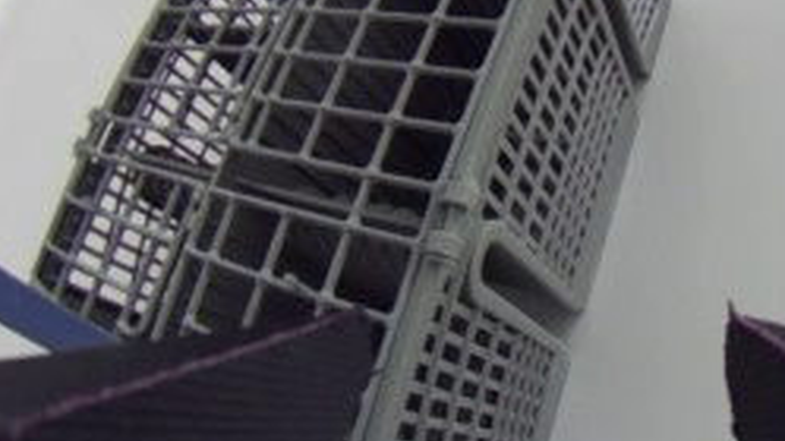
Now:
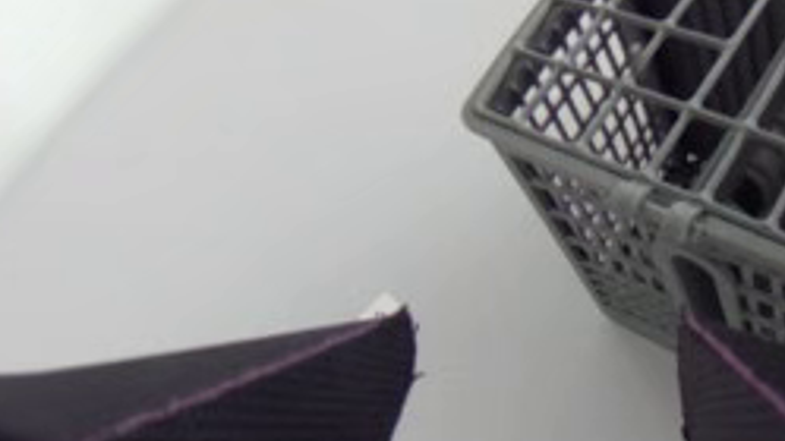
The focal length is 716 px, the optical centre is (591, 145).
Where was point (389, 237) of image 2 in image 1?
hidden
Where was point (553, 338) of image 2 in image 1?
hidden
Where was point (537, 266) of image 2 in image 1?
hidden
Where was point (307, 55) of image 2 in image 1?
[19, 187]
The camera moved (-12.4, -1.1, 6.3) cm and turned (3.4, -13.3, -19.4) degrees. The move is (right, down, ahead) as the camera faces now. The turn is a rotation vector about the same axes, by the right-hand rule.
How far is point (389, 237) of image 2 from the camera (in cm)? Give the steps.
Match in image 1: hidden, so can't triangulate
Estimated depth ~ 30.6 cm
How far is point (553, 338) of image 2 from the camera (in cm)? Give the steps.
Match in image 1: hidden, so can't triangulate
Estimated depth ~ 25.7 cm
